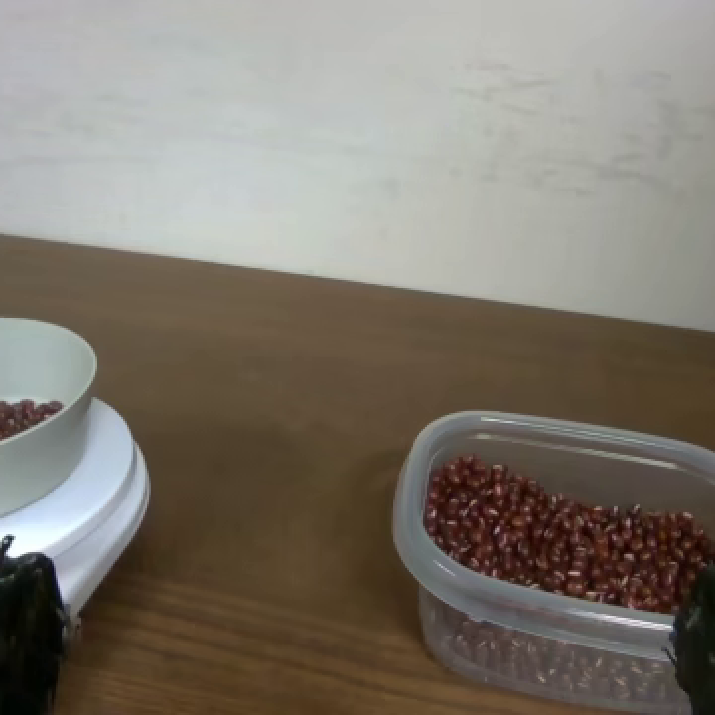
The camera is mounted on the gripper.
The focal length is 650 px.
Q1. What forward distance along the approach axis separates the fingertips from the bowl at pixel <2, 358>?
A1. 0.230 m.

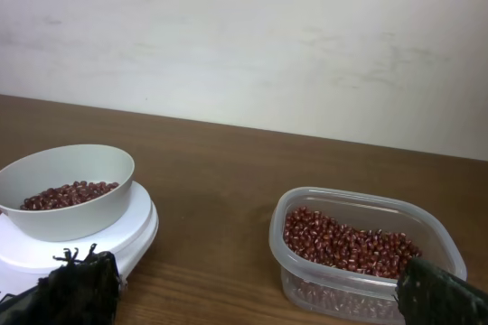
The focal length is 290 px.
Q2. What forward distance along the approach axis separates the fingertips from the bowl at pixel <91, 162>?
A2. 0.230 m.

